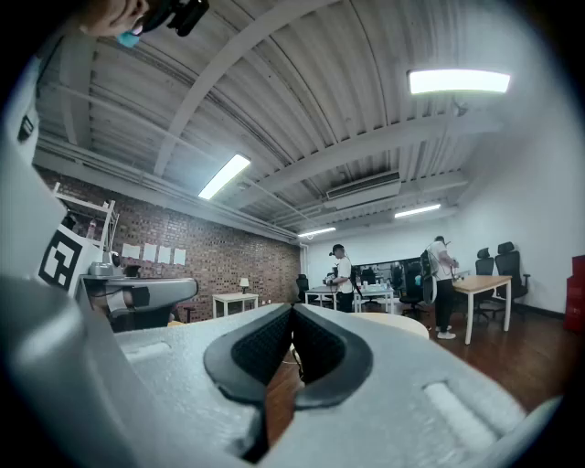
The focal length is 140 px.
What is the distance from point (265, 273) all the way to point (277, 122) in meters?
3.684

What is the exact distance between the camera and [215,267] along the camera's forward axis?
9.016ft

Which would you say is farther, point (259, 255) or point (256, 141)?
point (259, 255)

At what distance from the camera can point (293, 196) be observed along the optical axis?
3.186m

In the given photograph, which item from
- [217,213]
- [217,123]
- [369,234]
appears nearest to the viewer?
[217,123]

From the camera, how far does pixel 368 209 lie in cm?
406.0

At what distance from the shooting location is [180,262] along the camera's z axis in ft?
7.030

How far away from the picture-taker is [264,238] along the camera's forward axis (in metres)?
4.249

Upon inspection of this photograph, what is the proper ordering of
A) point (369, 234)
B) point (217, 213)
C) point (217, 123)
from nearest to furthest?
point (217, 123) < point (217, 213) < point (369, 234)

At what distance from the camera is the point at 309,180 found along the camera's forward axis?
105.66 inches

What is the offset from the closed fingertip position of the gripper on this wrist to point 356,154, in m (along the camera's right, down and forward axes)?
(0.842, -1.148, 1.522)

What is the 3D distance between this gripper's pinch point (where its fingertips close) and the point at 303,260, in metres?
5.659

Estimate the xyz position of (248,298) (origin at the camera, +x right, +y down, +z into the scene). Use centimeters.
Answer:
(-96.2, 130.9, 264.5)

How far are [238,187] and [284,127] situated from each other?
1654 millimetres

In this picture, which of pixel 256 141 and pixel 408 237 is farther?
pixel 408 237

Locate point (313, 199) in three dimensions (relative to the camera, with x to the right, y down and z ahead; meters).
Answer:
(0.463, -0.892, 3.352)

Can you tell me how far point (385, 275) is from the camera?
413.3 cm

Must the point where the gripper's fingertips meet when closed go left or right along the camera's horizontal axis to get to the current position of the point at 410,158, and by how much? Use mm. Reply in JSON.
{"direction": "right", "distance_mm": 2145}

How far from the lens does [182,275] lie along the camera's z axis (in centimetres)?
212.3

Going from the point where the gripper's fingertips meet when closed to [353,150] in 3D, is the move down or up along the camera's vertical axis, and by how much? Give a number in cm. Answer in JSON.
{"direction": "up", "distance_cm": 123.2}

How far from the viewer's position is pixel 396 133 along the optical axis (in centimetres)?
131.7

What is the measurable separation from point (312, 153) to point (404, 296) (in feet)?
11.825

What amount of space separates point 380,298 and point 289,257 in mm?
3647

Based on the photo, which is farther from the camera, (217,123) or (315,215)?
(315,215)

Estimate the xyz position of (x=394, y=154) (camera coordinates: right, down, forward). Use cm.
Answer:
(173.2, -139.9, 188.3)

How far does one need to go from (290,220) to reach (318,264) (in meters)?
2.403

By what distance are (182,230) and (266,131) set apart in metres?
2.353
